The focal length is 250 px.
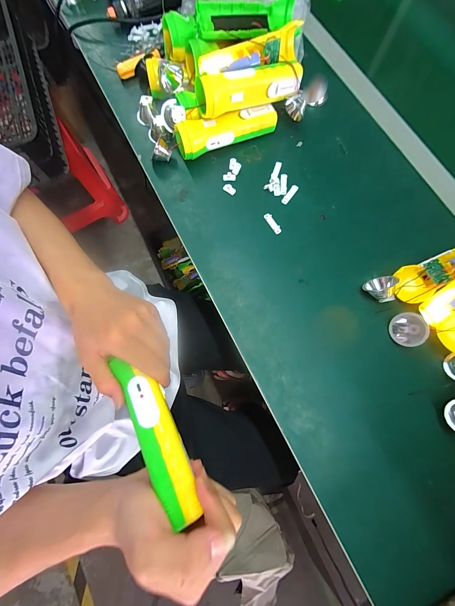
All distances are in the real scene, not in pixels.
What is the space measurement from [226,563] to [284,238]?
3.194 ft

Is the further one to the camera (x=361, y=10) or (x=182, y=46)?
(x=361, y=10)

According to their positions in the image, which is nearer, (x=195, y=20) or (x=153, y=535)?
(x=153, y=535)

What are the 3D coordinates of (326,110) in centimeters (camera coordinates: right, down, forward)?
(17.9, -34.7, 44.4)

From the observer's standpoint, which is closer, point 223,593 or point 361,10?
point 361,10

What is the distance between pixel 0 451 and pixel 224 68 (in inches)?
20.95

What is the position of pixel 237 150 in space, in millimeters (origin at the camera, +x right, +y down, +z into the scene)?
(17, -261, 421)

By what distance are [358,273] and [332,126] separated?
27.3 cm

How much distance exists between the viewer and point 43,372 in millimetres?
253

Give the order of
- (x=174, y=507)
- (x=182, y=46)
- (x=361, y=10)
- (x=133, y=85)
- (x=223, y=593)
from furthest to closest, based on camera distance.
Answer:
1. (x=223, y=593)
2. (x=361, y=10)
3. (x=133, y=85)
4. (x=182, y=46)
5. (x=174, y=507)

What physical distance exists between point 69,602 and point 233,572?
72.5 centimetres

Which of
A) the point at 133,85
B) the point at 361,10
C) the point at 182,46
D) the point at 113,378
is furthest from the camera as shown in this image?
the point at 361,10

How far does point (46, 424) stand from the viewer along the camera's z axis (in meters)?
0.254

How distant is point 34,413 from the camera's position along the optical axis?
24.3cm

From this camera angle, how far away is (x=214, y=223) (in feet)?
1.277

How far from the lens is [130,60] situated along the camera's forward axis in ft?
1.451

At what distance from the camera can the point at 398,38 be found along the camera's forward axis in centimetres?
77.0

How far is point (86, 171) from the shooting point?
1004mm

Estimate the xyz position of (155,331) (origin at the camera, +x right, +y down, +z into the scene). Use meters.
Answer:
(-0.073, 0.029, 0.251)

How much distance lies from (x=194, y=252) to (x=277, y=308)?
151 mm

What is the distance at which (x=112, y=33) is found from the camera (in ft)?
1.592

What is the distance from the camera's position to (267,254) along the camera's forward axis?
1.249 feet

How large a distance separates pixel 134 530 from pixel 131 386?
10.4 cm
